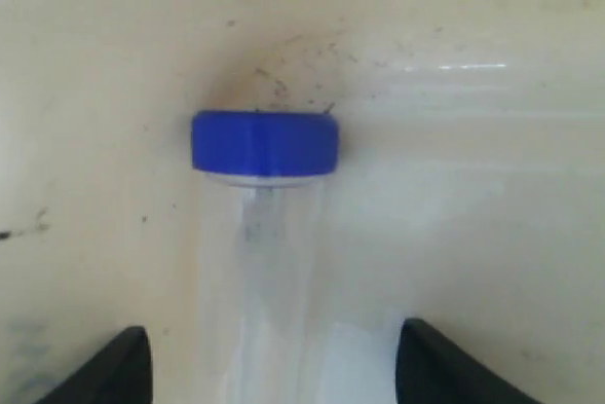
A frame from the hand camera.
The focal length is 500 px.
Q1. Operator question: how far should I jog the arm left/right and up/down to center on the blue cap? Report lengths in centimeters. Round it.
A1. left 0 centimetres and up 5 centimetres

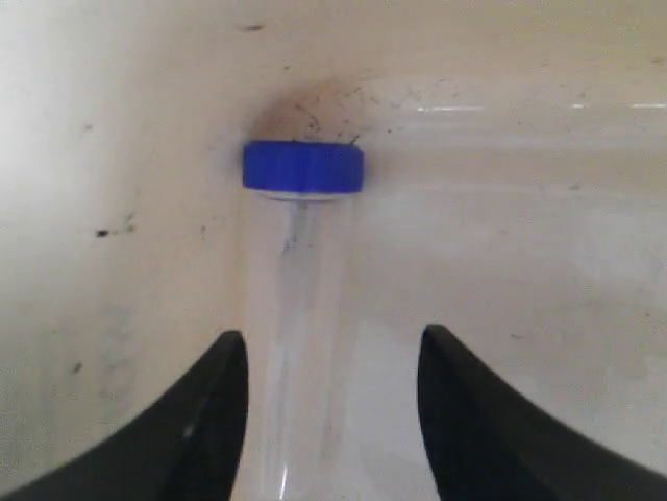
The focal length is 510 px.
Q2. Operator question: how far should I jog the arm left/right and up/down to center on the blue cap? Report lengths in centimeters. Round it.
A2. left 1 centimetre and up 4 centimetres

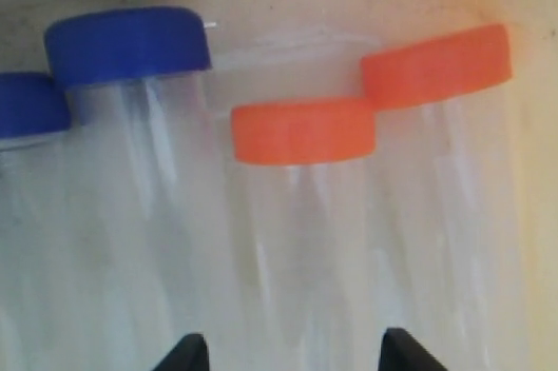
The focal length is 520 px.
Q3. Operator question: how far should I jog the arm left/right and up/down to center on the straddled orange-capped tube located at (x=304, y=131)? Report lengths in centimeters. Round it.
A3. right 0 centimetres and up 5 centimetres

